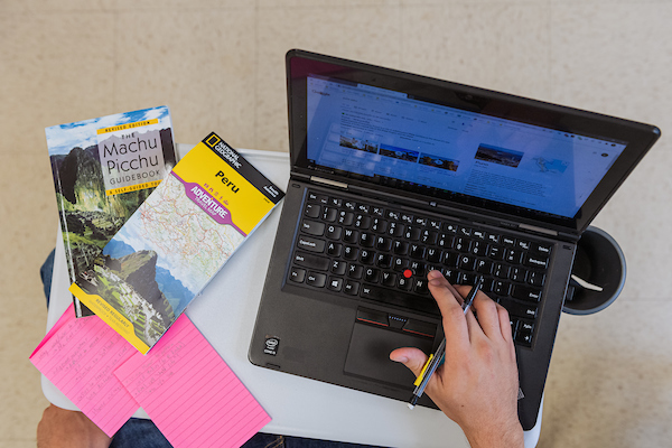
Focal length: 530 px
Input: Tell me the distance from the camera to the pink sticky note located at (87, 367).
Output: Roughly 56.6 centimetres
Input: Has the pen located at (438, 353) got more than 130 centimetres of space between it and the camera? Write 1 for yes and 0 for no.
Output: 0
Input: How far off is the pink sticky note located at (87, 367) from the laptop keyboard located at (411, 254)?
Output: Roughly 36.7 centimetres
